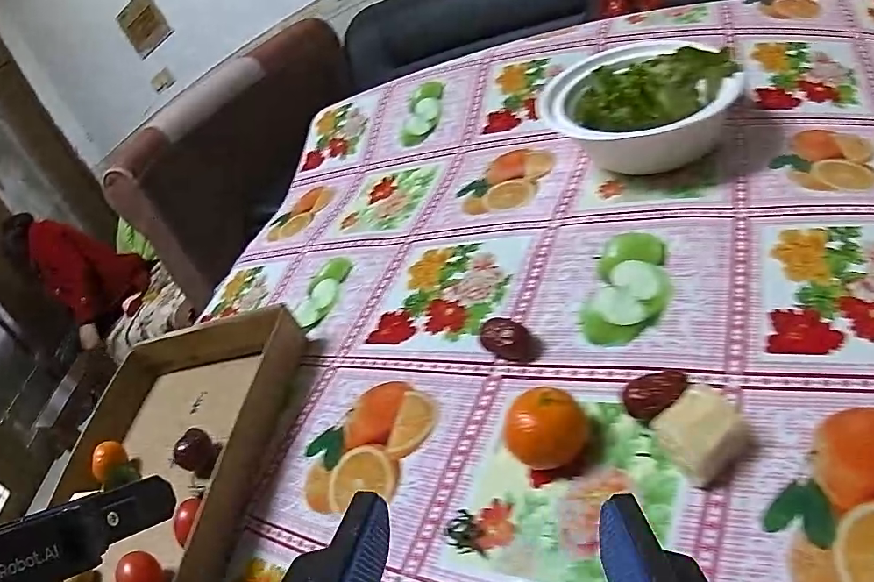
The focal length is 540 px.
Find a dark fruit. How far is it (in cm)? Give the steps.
Location: (506, 338)
Edges: (479, 330), (538, 349)
Span in the image = √((538 − 479)² + (349 − 330)²) = 62 px
Physical span ≈ 3.3 cm
Distance = focal length × physical span / span in the image = 540 × 3.3 / 62 = 28.7 cm
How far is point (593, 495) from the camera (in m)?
0.223
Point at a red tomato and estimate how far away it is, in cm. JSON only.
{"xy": [140, 580], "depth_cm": 24.7}
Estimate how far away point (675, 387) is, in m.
0.220
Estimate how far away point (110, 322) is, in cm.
194.5
